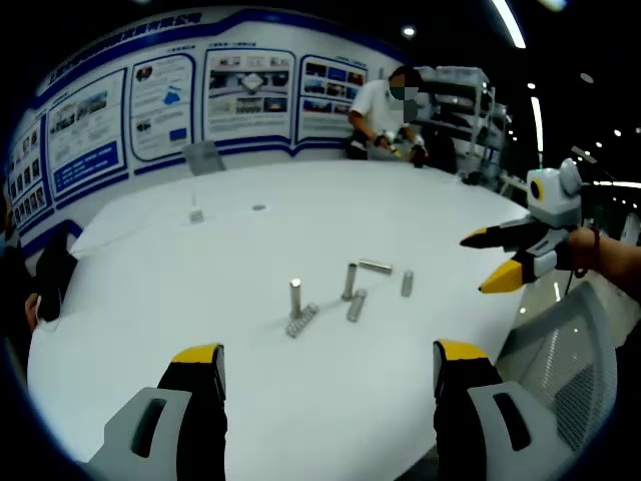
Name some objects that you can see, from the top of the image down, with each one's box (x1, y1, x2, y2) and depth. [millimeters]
- metal cylindrical pin: [359, 259, 393, 275]; 359 mm
- metal cylindrical pin: [342, 263, 357, 301]; 289 mm
- metal cylindrical pin: [401, 271, 414, 298]; 322 mm
- metal cylindrical pin: [289, 279, 301, 319]; 256 mm
- metal cylindrical pin: [347, 289, 367, 322]; 288 mm
- metal spring: [285, 304, 319, 339]; 244 mm

